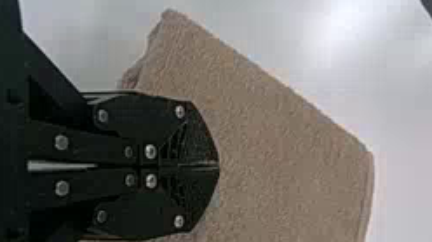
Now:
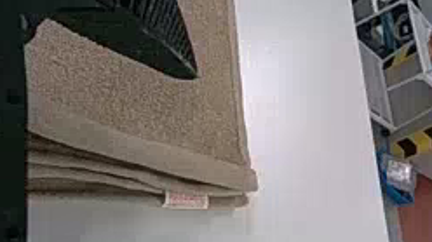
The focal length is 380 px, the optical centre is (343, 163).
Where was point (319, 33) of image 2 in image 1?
out of view
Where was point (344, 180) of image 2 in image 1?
out of view
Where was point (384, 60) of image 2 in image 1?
out of view
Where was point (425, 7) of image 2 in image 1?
out of view
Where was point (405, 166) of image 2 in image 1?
out of view
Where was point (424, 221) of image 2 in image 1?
out of view
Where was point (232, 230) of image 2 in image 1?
out of view
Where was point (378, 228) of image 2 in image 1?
out of view
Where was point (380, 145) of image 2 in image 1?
out of view
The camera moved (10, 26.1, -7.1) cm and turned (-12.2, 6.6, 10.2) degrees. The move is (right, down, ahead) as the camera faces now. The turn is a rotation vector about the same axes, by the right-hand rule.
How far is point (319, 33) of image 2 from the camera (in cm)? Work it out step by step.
In image 1: out of view, so can't triangulate
Estimated depth ≈ 45.0 cm
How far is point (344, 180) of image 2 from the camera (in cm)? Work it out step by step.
In image 1: out of view, so can't triangulate
Estimated depth ≈ 38.4 cm
